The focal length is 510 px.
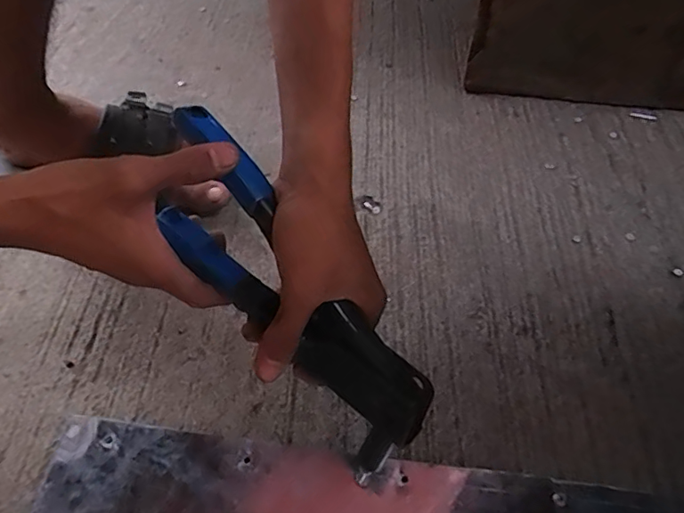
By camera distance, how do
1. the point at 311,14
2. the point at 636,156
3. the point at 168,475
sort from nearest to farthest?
1. the point at 311,14
2. the point at 168,475
3. the point at 636,156

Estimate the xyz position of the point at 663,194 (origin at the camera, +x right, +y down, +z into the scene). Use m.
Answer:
(0.337, -0.065, 0.538)

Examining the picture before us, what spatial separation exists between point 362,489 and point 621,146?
476 mm

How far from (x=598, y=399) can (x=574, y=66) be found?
403mm

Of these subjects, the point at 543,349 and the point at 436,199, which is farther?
the point at 436,199

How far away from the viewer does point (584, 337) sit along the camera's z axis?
44.1 cm

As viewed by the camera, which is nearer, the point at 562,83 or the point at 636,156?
the point at 636,156

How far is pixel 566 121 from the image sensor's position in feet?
1.993

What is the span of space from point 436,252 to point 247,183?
239 mm

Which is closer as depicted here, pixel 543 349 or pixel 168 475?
pixel 168 475

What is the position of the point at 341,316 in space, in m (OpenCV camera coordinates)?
(0.000, 0.035, 0.298)

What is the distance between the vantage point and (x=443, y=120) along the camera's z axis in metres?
0.605

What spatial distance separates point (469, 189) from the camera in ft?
1.786

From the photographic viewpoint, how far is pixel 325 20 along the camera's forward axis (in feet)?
0.931

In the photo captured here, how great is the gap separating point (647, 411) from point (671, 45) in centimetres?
41.0

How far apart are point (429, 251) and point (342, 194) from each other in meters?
0.222

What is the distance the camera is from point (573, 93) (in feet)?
2.081

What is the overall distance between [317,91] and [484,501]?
275 millimetres

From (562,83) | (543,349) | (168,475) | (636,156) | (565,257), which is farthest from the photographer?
(562,83)

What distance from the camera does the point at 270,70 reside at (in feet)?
2.131

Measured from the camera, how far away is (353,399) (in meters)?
0.303

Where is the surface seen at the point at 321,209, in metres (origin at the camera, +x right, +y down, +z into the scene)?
(-0.011, -0.026, 0.284)

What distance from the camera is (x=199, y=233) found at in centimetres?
36.4
